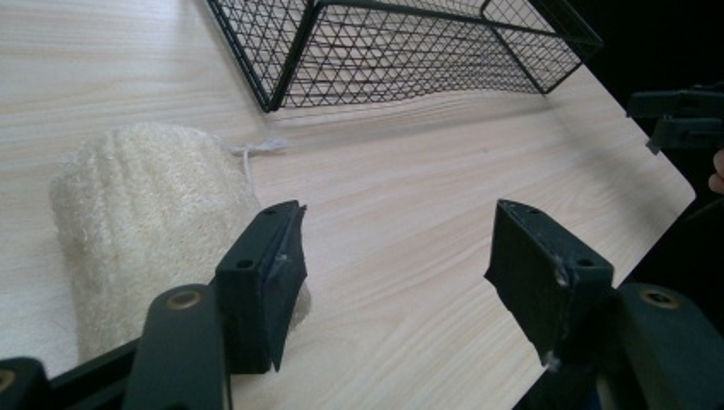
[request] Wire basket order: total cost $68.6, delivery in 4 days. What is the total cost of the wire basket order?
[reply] $68.6
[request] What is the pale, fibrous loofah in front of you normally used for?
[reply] Scrubbing and washing
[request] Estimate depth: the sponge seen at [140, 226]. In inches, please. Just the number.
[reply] 4.2
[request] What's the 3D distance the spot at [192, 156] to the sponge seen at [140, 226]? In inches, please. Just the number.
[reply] 1.1
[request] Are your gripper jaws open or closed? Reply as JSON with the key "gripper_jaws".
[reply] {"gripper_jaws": "open"}
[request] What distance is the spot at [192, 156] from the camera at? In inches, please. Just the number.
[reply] 4.9
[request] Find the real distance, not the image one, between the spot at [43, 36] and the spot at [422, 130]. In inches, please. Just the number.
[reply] 9.2
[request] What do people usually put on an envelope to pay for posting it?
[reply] A postage stamp
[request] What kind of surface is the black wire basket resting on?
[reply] The basket is resting on a light wood-grain tabletop.
